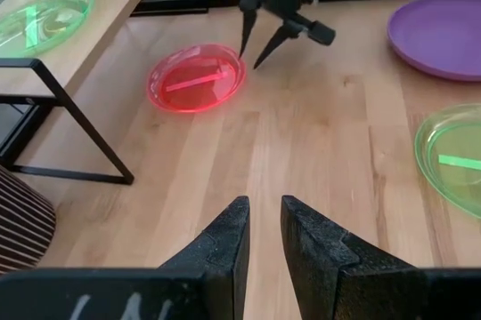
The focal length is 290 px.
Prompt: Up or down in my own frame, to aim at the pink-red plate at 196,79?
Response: up

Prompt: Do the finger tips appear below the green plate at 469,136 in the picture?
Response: yes

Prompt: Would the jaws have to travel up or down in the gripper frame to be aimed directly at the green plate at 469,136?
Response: down

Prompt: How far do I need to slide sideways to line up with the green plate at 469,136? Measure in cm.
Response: right 25.7 cm

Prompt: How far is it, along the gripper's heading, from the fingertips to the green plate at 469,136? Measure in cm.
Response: approx. 22.6 cm

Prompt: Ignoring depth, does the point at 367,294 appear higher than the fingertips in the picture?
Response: no

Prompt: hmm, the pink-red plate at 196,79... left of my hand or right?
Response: left

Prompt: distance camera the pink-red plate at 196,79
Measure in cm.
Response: approx. 46.0 cm

